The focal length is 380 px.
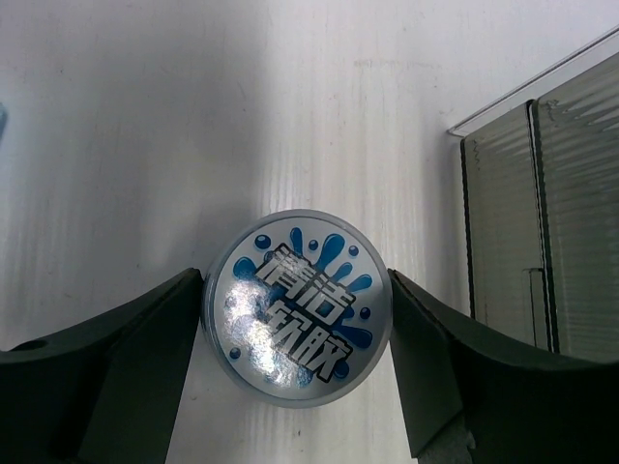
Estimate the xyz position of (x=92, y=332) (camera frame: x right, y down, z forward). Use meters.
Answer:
(-0.049, 0.021, 0.085)

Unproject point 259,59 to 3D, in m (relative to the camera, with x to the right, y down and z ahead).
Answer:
(-0.027, -0.097, 0.204)

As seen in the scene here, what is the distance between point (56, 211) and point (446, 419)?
0.556 feet

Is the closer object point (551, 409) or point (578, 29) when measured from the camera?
point (551, 409)

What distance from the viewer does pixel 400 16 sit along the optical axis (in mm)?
241

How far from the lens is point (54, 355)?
0.067 meters

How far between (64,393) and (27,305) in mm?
117

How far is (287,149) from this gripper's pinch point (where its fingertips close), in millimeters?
83

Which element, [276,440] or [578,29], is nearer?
[276,440]

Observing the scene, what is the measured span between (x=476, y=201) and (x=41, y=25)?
249mm

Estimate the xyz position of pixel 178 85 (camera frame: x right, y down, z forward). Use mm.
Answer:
(-66, -76, 188)

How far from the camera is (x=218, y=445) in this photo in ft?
0.561

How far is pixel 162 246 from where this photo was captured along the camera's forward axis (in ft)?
0.575

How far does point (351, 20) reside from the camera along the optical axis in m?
0.228

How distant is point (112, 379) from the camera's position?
0.264 feet

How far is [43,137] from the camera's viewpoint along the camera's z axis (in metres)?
0.165

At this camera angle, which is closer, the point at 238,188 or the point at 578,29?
the point at 238,188

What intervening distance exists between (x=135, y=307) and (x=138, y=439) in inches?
1.29

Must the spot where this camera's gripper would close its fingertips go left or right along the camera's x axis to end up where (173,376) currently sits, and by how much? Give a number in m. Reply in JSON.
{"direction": "left", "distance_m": 0.036}

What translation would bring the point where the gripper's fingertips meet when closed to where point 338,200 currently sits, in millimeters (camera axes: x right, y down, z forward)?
(22, -37, 59)

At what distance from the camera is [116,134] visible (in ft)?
0.575

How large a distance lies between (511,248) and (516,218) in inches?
0.68

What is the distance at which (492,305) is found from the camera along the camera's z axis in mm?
225

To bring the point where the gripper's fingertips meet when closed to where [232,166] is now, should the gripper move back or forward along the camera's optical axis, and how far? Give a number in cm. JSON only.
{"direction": "forward", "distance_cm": 4.2}

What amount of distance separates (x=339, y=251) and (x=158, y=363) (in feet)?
0.213

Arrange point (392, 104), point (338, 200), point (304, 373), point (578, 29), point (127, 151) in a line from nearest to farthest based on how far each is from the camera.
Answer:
point (304, 373), point (127, 151), point (338, 200), point (392, 104), point (578, 29)

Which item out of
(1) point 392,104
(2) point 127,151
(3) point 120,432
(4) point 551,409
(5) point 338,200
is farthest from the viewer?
(1) point 392,104
